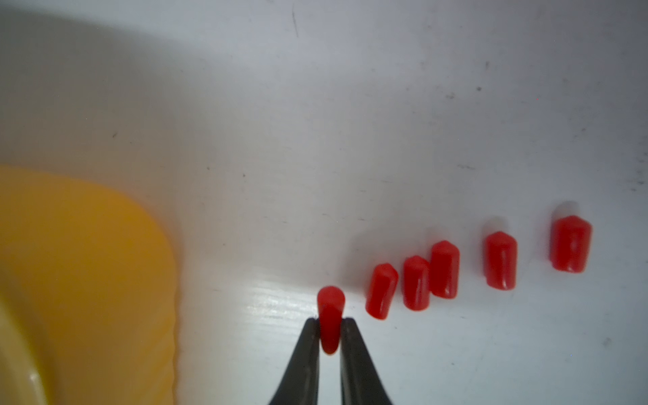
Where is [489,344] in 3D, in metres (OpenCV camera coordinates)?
(0.086, 0.070, 0.119)

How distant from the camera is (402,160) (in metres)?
0.103

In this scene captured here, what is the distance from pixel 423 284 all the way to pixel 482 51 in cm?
9.8

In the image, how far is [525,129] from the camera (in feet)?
0.331

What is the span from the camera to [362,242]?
4.33 inches

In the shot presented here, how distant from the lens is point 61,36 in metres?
0.094

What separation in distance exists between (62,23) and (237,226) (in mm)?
104

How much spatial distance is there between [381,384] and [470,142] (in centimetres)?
9.6

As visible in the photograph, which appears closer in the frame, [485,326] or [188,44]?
[188,44]

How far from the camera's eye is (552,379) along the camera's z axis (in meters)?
0.122

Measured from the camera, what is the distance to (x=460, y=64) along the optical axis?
97 mm

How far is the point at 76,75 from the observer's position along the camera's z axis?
96mm

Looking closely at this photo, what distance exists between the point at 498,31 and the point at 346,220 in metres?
0.098

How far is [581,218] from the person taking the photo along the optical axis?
4.21 inches

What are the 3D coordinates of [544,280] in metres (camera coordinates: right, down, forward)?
(0.110, 0.037, 0.113)

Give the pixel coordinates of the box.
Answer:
[87, 263]

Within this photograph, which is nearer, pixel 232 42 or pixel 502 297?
pixel 232 42
